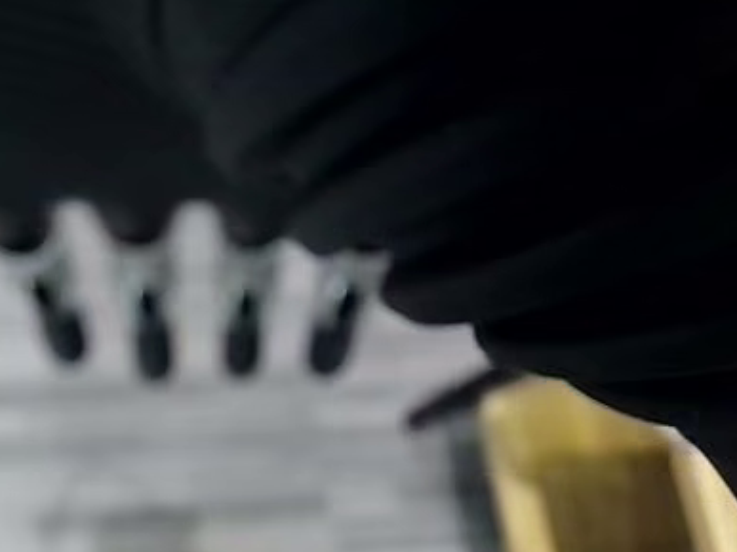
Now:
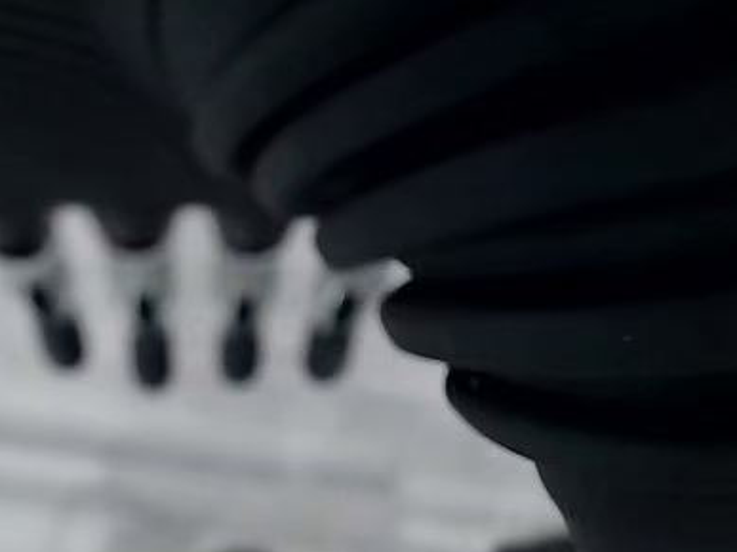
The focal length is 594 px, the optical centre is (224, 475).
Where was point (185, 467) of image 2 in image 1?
[101, 397]
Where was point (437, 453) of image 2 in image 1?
hidden
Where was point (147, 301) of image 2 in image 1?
on the gripper
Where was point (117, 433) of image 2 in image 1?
[26, 377]
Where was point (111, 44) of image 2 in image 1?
on the gripper
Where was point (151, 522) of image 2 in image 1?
[79, 456]
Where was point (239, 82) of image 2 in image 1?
on the gripper
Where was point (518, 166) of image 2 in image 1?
on the gripper
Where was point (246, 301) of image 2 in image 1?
on the gripper
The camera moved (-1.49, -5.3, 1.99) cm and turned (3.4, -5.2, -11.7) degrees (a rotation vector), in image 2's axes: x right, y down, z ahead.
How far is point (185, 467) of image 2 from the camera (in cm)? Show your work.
Same point in image 1: (101, 397)
Lens distortion: small
With the camera's turn undone = (101, 397) rotated by (-3.4, 5.2, 11.7) degrees = (171, 416)
Shift in y = 416 - 467 = -51 px
Pixels from centre = 416 - 475 = -59 px
Depth = (focal length · move down - pixels from centre · move ahead) / shift = (594 · (-5.3) - (-59) · 1.99) / (-51) = (-3148.2 - (-117.41)) / (-51) = -3030.79 / (-51) = 59.4 cm
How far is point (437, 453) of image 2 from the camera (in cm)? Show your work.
Same point in image 1: hidden, so can't triangulate
Depth by eye ≈ 62.9 cm
